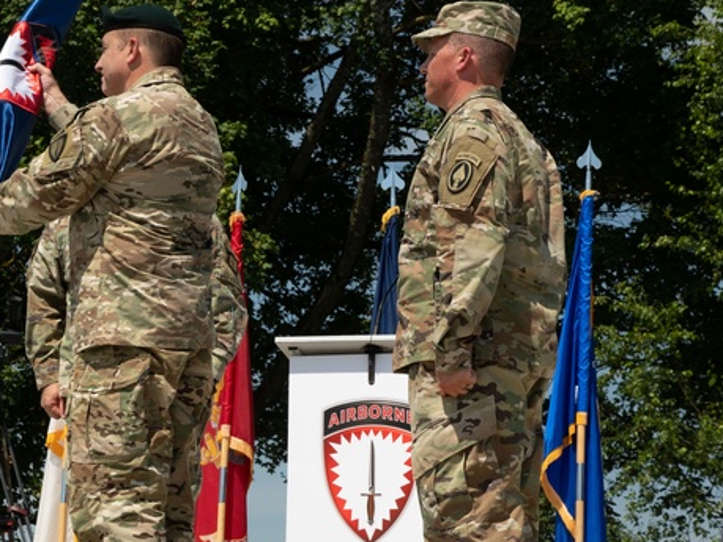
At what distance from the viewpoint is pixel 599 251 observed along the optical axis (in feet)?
60.5

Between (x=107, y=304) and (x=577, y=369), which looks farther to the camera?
(x=577, y=369)

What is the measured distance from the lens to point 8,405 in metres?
17.0

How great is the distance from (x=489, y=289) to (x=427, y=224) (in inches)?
14.6

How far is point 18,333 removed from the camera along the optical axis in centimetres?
911

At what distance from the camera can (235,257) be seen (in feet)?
34.8

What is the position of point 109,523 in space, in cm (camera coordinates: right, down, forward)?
(-77, 78, 522)

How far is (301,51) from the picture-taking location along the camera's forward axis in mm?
20182

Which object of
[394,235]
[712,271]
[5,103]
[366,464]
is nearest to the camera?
[5,103]

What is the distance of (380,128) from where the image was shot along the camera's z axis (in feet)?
60.2

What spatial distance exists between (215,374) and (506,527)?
1364mm

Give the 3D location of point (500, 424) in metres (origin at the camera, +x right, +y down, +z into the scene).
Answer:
(0.41, 0.46, 5.12)

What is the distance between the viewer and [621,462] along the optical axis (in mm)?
17489

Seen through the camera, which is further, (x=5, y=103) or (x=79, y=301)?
(x=5, y=103)

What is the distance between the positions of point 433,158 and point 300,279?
14932mm

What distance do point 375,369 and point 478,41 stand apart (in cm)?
367

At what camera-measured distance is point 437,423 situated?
509cm

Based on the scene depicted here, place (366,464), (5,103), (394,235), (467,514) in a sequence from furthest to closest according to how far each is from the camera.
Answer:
(394,235) > (366,464) > (5,103) > (467,514)

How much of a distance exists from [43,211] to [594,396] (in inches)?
191

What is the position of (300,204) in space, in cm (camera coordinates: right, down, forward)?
(-73, -80, 2040)

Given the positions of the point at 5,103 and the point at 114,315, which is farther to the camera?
the point at 5,103

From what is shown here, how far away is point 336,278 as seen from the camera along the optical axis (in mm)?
18448

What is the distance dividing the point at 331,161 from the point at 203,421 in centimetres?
1498
